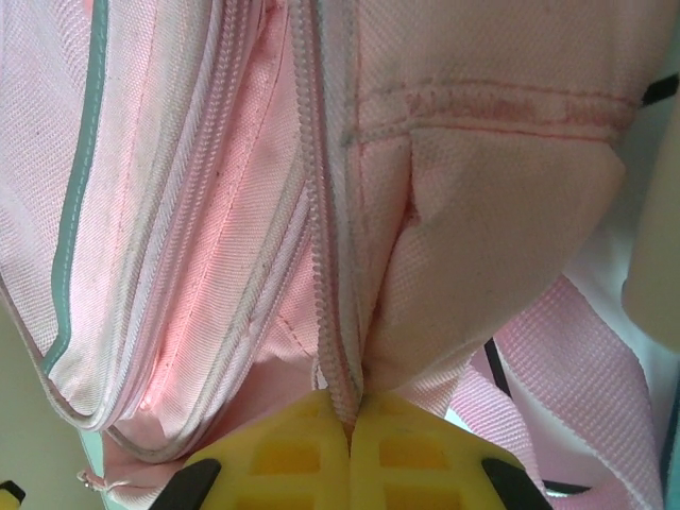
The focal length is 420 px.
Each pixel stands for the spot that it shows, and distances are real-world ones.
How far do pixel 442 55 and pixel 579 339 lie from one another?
0.08 metres

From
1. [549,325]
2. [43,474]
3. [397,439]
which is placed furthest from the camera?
[43,474]

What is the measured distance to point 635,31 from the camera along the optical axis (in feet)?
0.25

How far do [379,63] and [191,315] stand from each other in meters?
0.11

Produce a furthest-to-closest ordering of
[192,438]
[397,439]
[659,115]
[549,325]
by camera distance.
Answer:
1. [192,438]
2. [549,325]
3. [659,115]
4. [397,439]

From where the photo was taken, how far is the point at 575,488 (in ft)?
0.41

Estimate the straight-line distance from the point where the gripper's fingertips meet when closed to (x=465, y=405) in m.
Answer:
0.06

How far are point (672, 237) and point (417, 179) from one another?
0.05m

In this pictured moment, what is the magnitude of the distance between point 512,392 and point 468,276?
6.2cm

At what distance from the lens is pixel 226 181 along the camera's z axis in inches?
4.95

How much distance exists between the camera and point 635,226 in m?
0.10

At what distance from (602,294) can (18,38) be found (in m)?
0.21

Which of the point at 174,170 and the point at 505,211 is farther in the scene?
the point at 174,170

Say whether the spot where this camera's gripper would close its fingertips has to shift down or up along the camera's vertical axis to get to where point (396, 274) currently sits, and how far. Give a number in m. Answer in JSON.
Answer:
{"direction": "up", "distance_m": 0.031}

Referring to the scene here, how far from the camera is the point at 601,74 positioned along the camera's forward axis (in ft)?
0.26

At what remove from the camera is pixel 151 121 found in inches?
4.72

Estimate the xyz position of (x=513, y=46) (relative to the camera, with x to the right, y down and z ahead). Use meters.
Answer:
(0.031, -0.038, 0.074)

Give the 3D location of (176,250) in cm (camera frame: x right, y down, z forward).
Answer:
(-5.2, -0.3, 13.3)

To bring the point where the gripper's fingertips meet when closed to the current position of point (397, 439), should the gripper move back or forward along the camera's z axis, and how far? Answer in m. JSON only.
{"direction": "back", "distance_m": 0.024}

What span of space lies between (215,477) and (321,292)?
39 millimetres

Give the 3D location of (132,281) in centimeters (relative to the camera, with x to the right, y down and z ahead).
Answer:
(-7.0, 0.7, 14.0)

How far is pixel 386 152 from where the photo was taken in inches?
3.09

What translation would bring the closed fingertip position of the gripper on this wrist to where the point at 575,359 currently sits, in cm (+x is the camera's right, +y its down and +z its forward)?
(5.9, -0.8, 1.5)

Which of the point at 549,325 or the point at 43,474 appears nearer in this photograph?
the point at 549,325

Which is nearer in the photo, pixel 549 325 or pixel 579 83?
pixel 579 83

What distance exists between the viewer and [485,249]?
0.08 m

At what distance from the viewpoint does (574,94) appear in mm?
77
